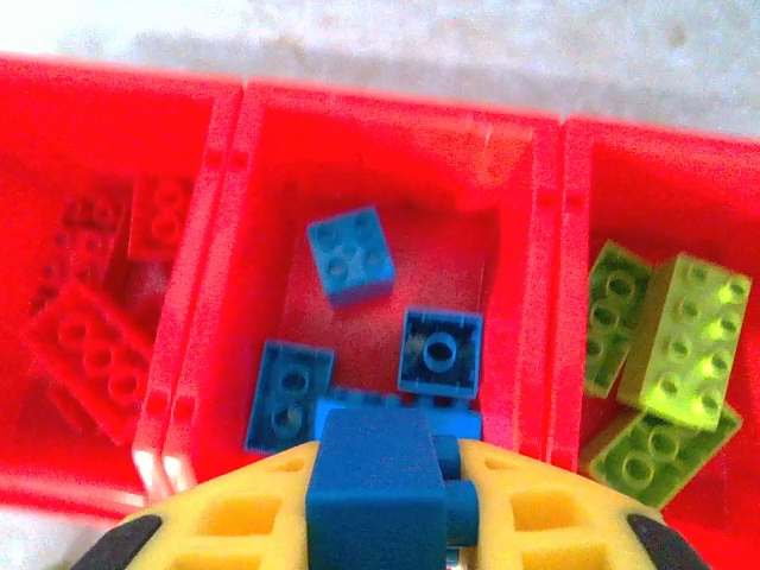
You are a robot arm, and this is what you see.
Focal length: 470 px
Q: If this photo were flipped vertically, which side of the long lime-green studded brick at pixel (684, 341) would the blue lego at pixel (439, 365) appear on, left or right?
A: left
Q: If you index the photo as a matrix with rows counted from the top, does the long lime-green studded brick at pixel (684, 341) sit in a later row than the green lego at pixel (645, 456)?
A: no
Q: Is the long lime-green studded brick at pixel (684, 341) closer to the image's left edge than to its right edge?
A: no
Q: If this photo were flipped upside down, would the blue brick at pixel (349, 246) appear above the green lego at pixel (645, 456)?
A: no
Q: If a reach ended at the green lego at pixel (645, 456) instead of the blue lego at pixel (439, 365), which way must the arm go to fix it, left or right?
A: left
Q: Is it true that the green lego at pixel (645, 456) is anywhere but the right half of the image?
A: no
